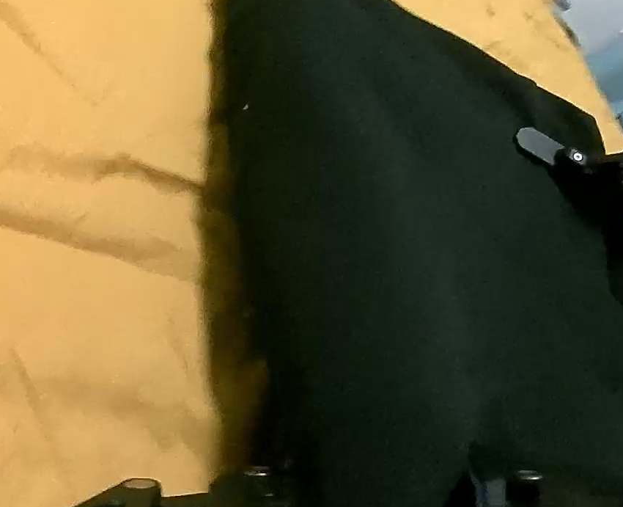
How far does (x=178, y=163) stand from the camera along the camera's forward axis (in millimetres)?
189

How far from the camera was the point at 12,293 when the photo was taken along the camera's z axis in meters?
0.13

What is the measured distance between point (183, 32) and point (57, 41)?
2.50 inches

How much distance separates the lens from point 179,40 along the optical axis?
0.724 feet

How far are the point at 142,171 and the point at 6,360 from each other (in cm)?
8.0

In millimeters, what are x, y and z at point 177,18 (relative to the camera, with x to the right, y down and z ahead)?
(-63, -106, 226)

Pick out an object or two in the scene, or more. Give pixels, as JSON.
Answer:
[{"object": "black garment", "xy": [396, 213]}]

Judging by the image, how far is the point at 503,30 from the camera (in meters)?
0.62

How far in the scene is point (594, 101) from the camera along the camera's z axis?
870mm

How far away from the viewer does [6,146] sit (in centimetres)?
14.6

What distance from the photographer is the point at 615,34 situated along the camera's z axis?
1.87 m

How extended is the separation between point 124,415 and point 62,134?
9.0cm

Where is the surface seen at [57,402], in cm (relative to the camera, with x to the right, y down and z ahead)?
(-6.5, 3.5, 12.3)

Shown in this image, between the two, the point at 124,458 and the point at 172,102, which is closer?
the point at 124,458

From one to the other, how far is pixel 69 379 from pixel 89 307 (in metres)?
0.02

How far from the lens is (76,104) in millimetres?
170
